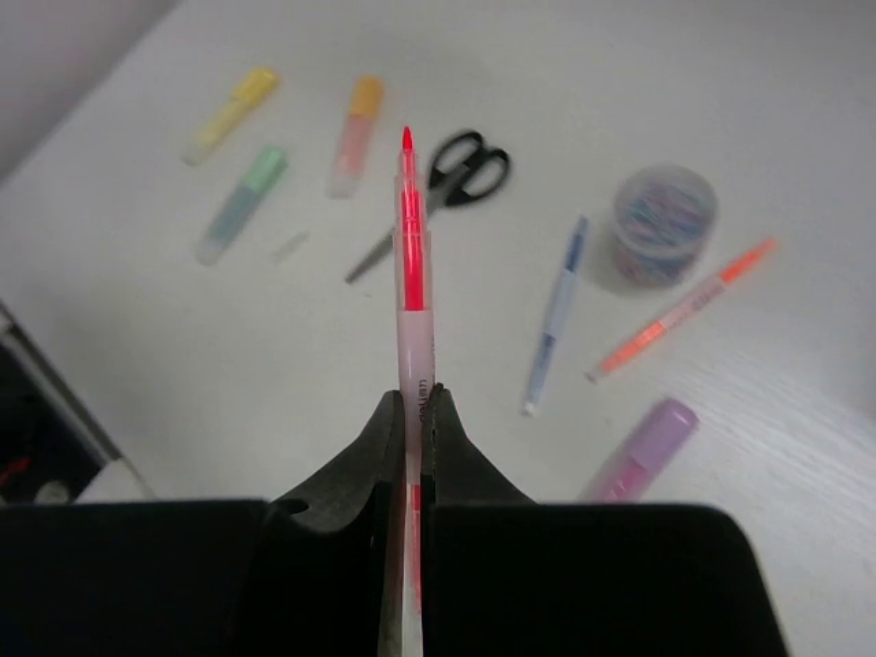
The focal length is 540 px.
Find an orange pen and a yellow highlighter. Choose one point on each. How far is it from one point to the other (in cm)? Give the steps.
Orange pen: pixel (716, 284), depth ≈ 34.4 cm
Yellow highlighter: pixel (263, 81), depth ≈ 51.8 cm
Gap in the image plane ≈ 40.7 cm
Depth gap = 51.8 − 34.4 = 17.4 cm
Total distance = √(gap in the image plane² + depth gap²) = √(40.7² + 17.4²) = 44.3 cm
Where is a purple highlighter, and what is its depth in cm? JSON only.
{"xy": [671, 423], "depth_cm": 31.1}
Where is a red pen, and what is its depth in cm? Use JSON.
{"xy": [415, 322], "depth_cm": 13.7}
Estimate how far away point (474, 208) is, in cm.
41.4
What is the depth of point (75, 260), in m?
0.513
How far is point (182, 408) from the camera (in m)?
0.420
